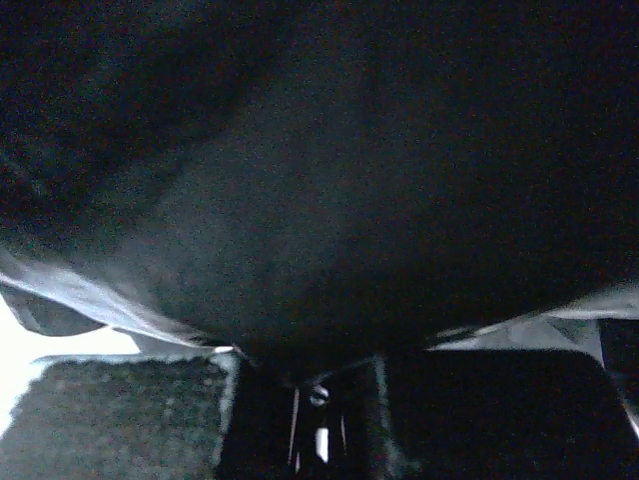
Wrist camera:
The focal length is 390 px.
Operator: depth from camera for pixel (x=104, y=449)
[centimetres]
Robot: 3.0 centimetres
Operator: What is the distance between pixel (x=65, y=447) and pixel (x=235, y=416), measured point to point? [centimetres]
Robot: 1.3 centimetres
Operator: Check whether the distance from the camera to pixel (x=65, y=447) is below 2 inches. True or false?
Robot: true
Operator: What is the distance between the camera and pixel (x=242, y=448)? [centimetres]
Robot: 3.2 centimetres
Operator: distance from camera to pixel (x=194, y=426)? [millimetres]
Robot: 31 millimetres
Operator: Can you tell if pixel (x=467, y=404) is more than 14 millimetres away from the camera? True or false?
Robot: true
